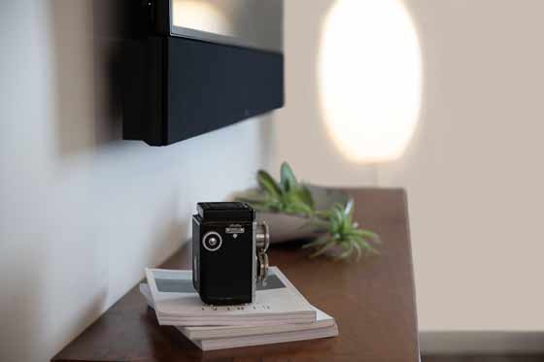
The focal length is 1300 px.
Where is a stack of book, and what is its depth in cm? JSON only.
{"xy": [235, 319], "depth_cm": 169.2}
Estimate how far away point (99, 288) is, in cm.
187.8
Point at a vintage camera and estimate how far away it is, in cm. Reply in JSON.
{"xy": [228, 252], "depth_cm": 172.1}
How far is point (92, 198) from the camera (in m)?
1.84
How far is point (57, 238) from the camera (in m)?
1.72
